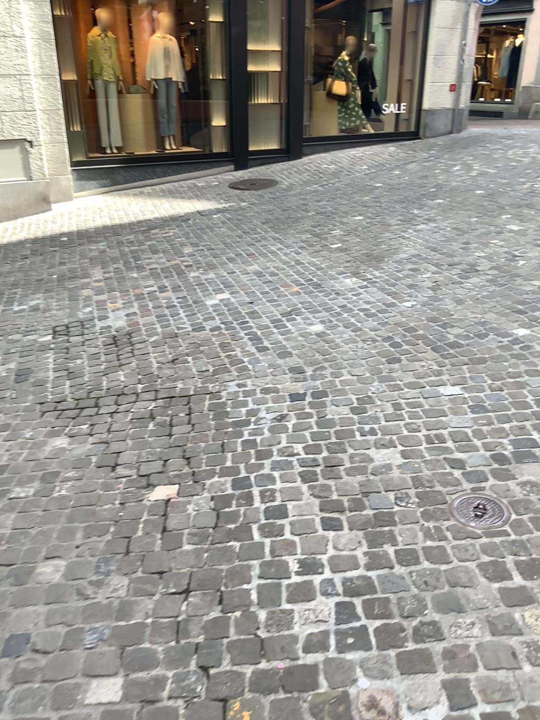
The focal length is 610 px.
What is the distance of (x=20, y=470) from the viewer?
2755 mm

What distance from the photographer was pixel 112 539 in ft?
7.36

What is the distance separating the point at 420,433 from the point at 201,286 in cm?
272

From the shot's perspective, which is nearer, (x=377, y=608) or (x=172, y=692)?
(x=172, y=692)

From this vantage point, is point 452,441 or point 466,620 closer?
point 466,620

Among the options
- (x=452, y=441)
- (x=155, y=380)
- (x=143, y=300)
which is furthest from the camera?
(x=143, y=300)

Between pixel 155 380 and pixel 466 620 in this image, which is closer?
pixel 466 620

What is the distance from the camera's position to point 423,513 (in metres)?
2.23

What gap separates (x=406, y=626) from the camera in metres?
1.78

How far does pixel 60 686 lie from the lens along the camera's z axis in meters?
1.68

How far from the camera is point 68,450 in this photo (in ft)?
9.46

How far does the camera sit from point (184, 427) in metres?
3.00

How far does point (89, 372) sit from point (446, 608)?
8.44ft

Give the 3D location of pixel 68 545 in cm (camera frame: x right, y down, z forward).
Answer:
(-73, 67, 223)

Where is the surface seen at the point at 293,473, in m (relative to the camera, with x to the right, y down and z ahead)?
(0.10, 0.47, 2.55)

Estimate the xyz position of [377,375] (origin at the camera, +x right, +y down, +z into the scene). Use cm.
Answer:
(58, 8, 330)

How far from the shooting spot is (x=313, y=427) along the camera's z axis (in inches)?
113

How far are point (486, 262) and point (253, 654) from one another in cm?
390

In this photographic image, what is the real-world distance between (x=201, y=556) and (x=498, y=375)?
185cm

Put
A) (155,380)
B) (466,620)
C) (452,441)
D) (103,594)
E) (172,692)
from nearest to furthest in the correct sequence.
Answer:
(172,692), (466,620), (103,594), (452,441), (155,380)

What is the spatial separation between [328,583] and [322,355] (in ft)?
5.91

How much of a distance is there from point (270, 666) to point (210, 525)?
2.21 ft

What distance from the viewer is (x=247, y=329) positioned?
4.08 metres
